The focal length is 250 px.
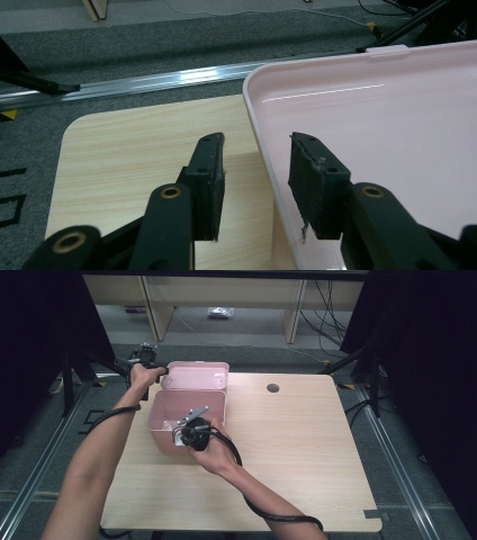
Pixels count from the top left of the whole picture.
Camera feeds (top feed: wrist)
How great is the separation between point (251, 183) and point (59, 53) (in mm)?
1323

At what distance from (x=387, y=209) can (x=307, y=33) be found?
4.630 ft

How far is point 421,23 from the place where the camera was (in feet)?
3.644

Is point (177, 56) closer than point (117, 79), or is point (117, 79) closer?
point (117, 79)

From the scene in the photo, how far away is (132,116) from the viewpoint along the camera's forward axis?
250mm

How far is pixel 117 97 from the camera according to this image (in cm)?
102.6

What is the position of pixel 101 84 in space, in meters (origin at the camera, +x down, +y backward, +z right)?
(-0.221, -1.040, -0.585)

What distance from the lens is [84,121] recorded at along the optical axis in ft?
0.803

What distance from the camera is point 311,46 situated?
125.7 cm

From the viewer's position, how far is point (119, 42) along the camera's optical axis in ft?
3.917

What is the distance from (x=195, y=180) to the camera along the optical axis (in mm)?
74

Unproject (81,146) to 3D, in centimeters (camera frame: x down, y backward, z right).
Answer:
(1.1, -23.1, -14.9)

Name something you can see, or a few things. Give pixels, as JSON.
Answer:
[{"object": "lid", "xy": [383, 141]}]

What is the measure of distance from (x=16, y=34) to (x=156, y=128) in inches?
57.30

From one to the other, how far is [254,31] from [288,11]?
27.2 centimetres

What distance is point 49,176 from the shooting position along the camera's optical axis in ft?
2.745

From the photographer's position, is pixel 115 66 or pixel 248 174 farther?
pixel 115 66

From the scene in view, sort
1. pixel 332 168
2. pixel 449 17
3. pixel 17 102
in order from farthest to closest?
pixel 449 17
pixel 17 102
pixel 332 168
